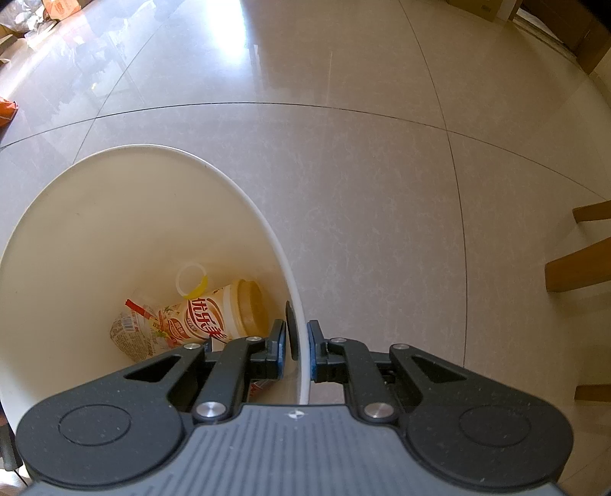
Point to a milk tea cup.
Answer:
(217,312)

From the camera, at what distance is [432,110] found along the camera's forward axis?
0.489 metres

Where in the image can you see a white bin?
[114,213]

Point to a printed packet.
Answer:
[133, 332]

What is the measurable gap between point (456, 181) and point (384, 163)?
14.3 cm

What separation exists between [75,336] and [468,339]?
486mm

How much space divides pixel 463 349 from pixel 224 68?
720mm

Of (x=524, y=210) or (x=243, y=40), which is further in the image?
(x=243, y=40)

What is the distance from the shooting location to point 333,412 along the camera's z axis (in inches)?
2.30

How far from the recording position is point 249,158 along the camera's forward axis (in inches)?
17.06

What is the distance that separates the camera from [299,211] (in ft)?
1.342

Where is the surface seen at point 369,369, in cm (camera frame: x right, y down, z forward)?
(1.8, 3.0, 7.4)

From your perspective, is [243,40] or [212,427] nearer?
[212,427]

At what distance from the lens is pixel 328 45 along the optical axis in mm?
530

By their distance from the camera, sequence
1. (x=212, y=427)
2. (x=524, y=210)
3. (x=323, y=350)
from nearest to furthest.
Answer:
1. (x=212, y=427)
2. (x=323, y=350)
3. (x=524, y=210)

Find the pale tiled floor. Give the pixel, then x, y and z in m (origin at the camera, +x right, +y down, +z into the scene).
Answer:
(382, 190), at (0.122, -0.115, 0.426)

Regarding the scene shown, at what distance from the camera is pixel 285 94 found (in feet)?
1.568

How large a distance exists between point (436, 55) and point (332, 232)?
63.8cm

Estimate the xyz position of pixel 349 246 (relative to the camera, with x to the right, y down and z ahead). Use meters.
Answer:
(0.063, -0.023, 0.397)

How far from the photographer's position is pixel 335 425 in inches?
2.11

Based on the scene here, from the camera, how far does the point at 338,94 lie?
484 mm
